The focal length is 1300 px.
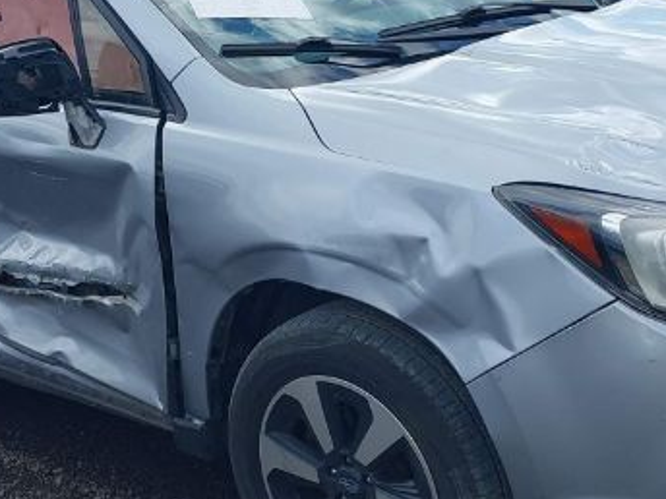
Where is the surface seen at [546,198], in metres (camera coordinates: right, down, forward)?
(0.43, -0.10, 2.61)

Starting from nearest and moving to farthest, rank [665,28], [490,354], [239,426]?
[490,354] → [239,426] → [665,28]

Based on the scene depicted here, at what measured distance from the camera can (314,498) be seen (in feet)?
10.3

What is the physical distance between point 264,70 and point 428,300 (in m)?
0.84

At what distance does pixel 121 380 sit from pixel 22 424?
49.7 inches

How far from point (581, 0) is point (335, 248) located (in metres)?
1.65

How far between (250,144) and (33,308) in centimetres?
105

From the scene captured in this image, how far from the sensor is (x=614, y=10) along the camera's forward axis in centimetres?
399

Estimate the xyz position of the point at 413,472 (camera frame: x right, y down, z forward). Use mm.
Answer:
(176, 490, 2862)

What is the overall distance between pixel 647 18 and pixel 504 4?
429 millimetres

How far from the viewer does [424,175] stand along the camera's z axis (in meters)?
2.74

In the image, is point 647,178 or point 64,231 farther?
point 64,231

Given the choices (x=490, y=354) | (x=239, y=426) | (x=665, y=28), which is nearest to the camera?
(x=490, y=354)

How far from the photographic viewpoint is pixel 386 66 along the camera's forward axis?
3268mm

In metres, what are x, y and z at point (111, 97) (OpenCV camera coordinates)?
(-0.58, -0.40, 3.40)

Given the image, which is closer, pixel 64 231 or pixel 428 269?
pixel 428 269

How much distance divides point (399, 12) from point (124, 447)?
173 cm

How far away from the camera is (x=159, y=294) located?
3305 mm

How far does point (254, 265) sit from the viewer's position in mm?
3027

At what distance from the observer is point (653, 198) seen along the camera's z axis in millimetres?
2580

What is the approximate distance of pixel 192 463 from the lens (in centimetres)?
420

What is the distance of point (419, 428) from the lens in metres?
2.76

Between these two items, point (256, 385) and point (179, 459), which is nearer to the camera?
point (256, 385)
